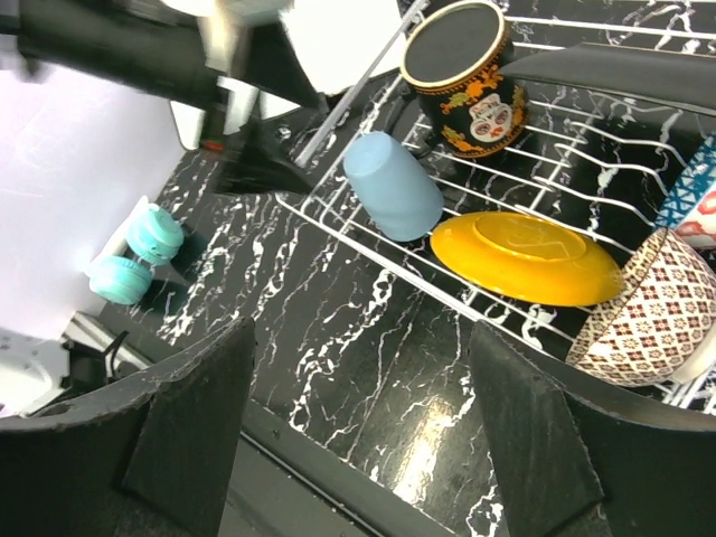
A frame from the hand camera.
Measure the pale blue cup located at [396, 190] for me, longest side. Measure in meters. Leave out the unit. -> 0.121
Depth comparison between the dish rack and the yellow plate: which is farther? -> dish rack
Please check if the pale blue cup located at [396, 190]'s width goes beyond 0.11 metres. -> Nope
